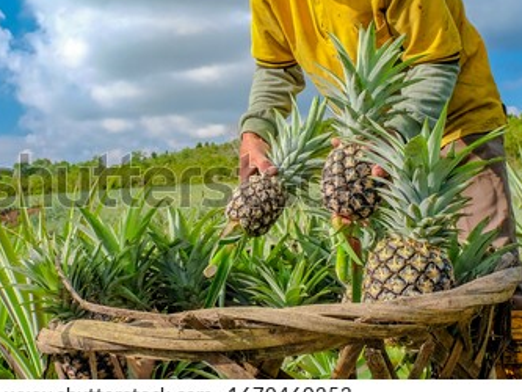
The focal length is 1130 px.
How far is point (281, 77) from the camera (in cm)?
269.8
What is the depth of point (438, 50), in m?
2.247
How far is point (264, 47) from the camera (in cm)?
270.9
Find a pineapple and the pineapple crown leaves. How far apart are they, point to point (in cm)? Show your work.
Pineapple: at (356, 108), depth ≈ 198.5 cm
Pineapple crown leaves: at (424, 179), depth ≈ 190.7 cm
Difference in the image plane ≈ 16.1 cm
Depth difference = 198.5 - 190.7 = 7.8 cm
Total distance = √(difference in the image plane² + depth difference²) = √(16.1² + 7.8²) = 17.9 cm
